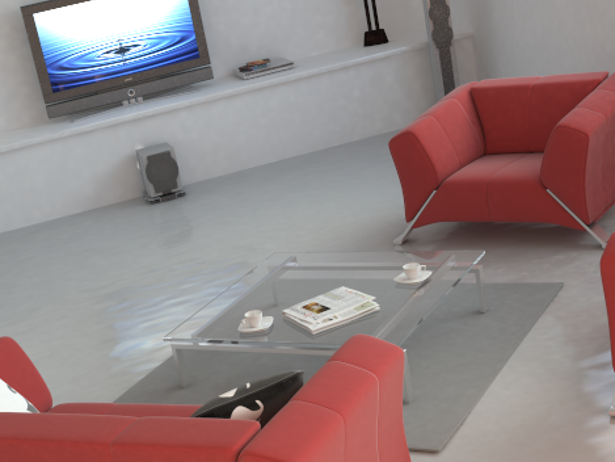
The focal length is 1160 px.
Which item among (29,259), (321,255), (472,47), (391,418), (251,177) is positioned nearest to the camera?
(391,418)

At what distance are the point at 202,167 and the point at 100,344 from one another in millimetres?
3242

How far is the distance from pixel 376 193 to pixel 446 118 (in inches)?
50.0

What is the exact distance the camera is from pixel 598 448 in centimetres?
425

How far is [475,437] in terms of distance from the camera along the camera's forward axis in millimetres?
4483

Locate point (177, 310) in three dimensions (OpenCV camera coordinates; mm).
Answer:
(-725, 442, 6444)

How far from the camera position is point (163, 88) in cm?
931

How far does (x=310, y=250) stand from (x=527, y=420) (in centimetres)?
271

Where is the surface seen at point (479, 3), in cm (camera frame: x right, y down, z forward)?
(134, -177, 934)

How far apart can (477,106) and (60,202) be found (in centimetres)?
350

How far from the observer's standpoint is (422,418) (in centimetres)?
469

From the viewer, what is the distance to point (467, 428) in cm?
456

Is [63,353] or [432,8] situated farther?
[432,8]

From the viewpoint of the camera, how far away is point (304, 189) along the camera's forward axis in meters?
8.39

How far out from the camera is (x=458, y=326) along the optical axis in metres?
5.52

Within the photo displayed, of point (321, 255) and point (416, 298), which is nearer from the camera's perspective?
point (416, 298)

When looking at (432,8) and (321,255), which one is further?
(432,8)

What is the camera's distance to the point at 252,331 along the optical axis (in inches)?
201

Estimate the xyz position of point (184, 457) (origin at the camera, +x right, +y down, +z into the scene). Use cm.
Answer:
(-34, 63, 320)

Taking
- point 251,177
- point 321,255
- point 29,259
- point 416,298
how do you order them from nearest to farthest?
point 416,298, point 321,255, point 29,259, point 251,177

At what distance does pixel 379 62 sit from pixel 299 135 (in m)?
0.86

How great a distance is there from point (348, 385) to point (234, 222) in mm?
4460

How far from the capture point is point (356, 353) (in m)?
3.73
